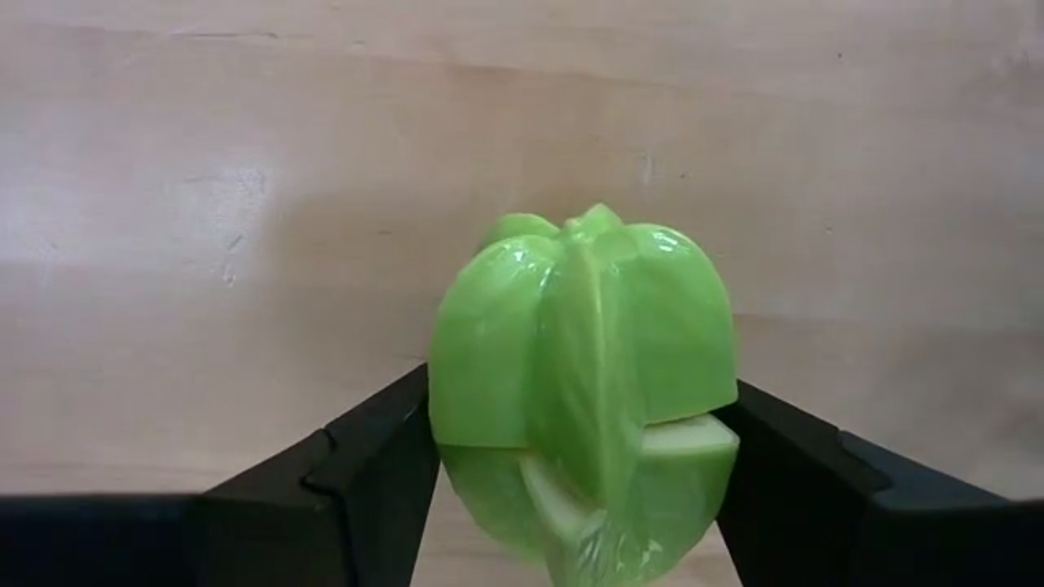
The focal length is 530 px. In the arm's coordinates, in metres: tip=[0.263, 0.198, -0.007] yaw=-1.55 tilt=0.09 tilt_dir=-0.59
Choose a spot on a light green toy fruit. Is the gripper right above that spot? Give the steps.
Light green toy fruit: pixel (581, 414)
Going straight down, the gripper lands at: (574, 390)
Error right in the image ≈ -0.003 m
Error up in the image ≈ 0.011 m (as if seen from straight overhead; perspective puts the point's pixel below the landing spot)
Image right, in the arm's axes = (cos(yaw), sin(yaw)) = (cos(-1.55), sin(-1.55)) = (0.021, -1.000)
Image up, in the arm's axes = (-sin(yaw), cos(yaw)) = (1.000, 0.021)
Move = error right · image right + error up · image up = -0.003 · (0.021, -1.000) + 0.011 · (1.000, 0.021) = (0.011, 0.003) m
New position = tip + move = (0.263, 0.198) + (0.011, 0.003) = (0.274, 0.201) m
Distance to move = √(0.011² + 0.003²) = 0.011 m
Lined up (within 0.02 m)? 0.011 < 0.02, so yes
